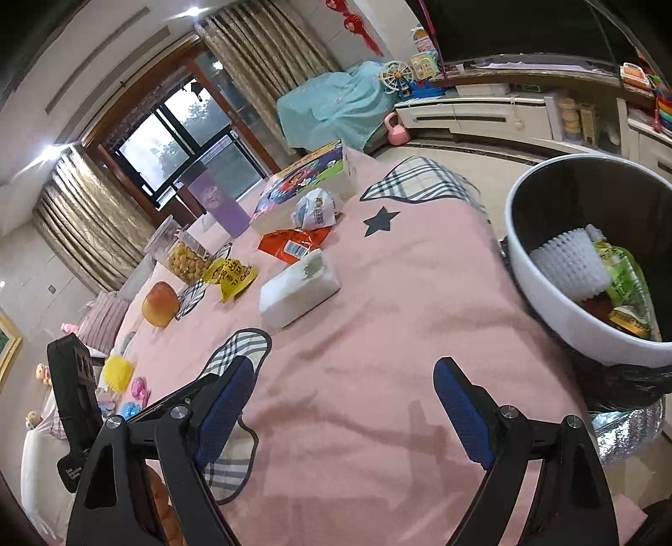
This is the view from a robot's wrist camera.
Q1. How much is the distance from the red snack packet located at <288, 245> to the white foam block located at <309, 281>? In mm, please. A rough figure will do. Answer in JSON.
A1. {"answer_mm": 89}

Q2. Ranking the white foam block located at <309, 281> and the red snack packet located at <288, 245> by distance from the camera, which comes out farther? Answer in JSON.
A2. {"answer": "red snack packet"}

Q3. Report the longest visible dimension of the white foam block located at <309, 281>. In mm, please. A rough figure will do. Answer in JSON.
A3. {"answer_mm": 81}

